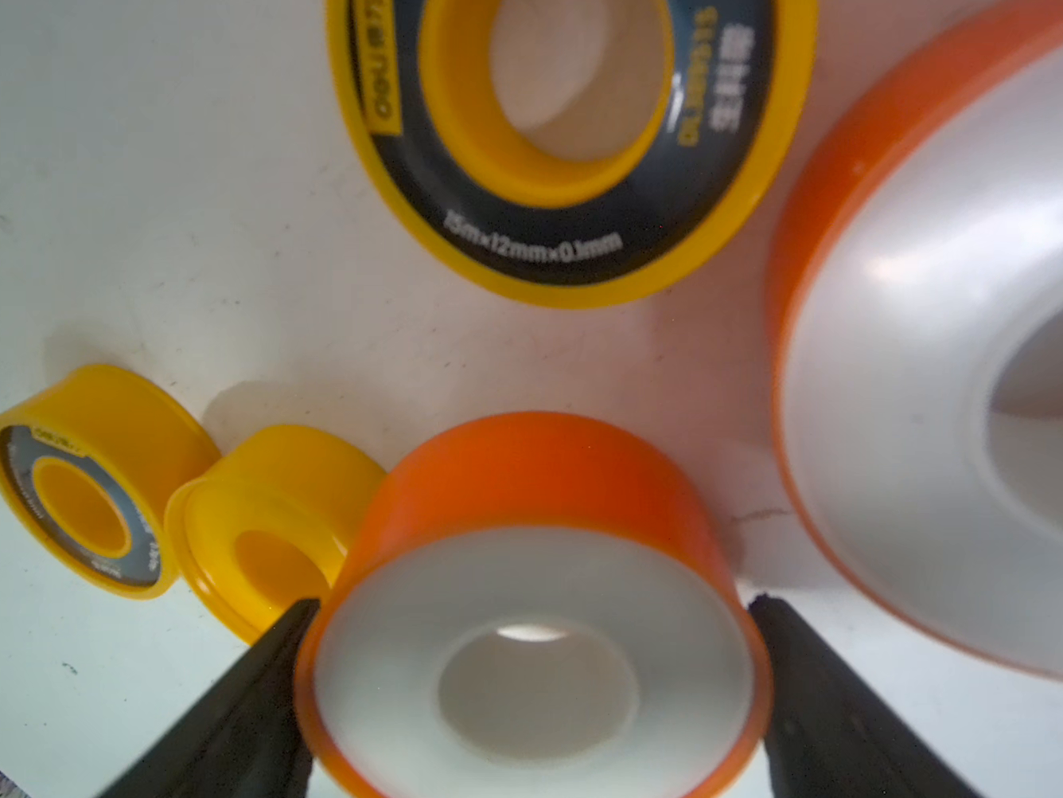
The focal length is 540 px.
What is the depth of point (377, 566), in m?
0.074
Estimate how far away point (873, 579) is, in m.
0.063
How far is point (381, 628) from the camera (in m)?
0.077
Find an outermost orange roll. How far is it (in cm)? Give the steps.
Pixel: (510, 566)
Edges: (321, 610), (743, 610)
Size in the image = 743 - 321 = 422 px
Real size ≈ 6.0 cm
Depth = focal length · real size / size in the image = 540 · 6.0 / 422 = 7.7 cm
